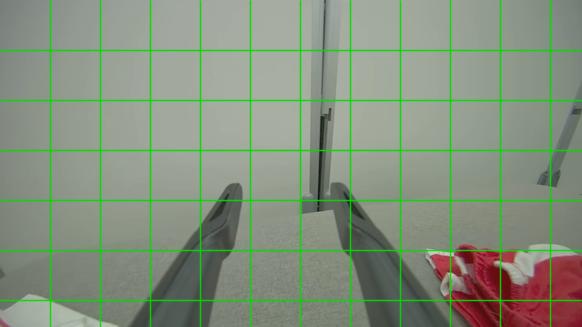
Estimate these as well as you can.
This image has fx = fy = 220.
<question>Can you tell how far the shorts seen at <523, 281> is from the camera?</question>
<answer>Roughly 18.1cm from the viewpoint.</answer>
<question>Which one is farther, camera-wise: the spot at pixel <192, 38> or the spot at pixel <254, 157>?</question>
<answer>The spot at pixel <254, 157>.</answer>
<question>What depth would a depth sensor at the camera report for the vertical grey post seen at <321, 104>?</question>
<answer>I'd estimate 62.9cm.</answer>
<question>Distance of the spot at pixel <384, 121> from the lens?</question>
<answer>Estimated at 67.4cm.</answer>
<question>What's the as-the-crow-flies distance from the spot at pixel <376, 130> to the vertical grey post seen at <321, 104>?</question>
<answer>Roughly 19.2cm.</answer>
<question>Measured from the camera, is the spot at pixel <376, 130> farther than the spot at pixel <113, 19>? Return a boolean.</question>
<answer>true</answer>
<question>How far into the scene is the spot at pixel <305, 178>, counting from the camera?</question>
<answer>It's roughly 69.9cm from the lens.</answer>
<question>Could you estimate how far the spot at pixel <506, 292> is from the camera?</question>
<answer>It's roughly 18.6cm from the lens.</answer>
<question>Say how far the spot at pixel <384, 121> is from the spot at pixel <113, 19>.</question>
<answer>Approximately 72.0cm.</answer>
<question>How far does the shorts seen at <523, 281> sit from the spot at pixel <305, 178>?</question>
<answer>About 54.6cm apart.</answer>
